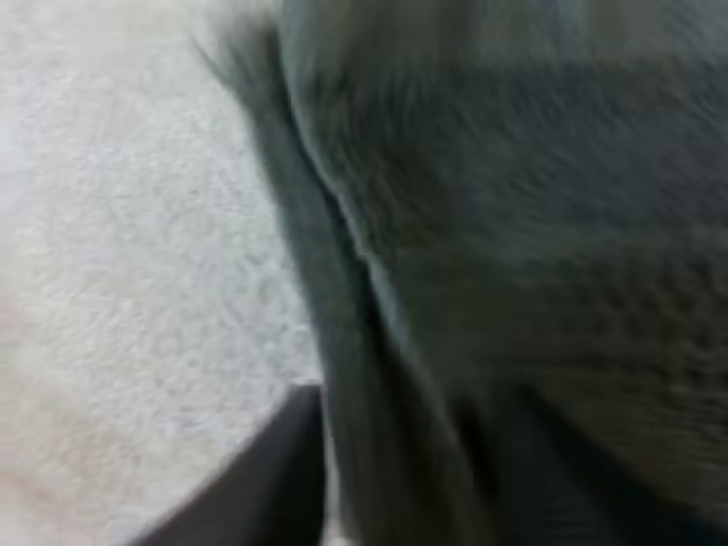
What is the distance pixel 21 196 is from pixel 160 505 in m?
0.151

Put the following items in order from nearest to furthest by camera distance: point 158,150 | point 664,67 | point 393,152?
point 664,67
point 393,152
point 158,150

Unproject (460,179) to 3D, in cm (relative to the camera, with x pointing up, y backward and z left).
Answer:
(2.1, -14.2, -1.8)

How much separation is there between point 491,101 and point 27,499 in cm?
31.5

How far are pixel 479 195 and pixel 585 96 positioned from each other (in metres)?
0.027

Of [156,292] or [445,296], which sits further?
[156,292]

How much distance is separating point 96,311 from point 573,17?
229 mm

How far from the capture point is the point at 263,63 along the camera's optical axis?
171 mm

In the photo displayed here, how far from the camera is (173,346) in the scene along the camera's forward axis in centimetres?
26.5

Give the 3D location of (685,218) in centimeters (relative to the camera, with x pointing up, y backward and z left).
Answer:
(1.1, -12.1, -5.4)

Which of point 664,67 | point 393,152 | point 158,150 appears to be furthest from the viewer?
point 158,150

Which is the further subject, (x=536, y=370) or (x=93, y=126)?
(x=93, y=126)

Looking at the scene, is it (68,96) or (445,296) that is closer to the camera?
(445,296)

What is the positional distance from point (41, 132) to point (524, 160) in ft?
0.786

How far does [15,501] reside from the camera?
13.82 inches

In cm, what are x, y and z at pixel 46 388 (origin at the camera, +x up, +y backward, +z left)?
(-4.8, -32.1, 15.0)

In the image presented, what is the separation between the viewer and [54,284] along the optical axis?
12.06 inches

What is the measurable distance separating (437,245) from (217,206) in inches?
4.77

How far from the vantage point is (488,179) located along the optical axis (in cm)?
13.9

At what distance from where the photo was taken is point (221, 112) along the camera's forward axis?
235 mm

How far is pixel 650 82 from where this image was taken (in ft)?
0.403

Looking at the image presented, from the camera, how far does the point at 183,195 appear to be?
0.252 meters

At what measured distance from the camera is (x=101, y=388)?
0.296 metres
